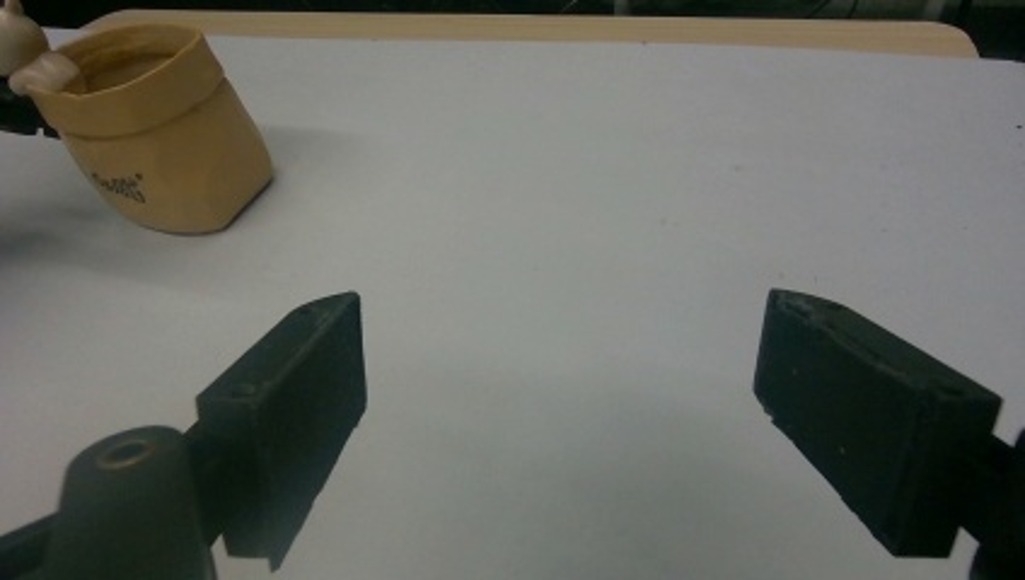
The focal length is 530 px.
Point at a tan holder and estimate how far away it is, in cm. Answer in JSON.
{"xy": [155, 126], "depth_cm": 21.8}
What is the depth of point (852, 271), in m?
0.197
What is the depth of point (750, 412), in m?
0.166
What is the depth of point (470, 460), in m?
0.167
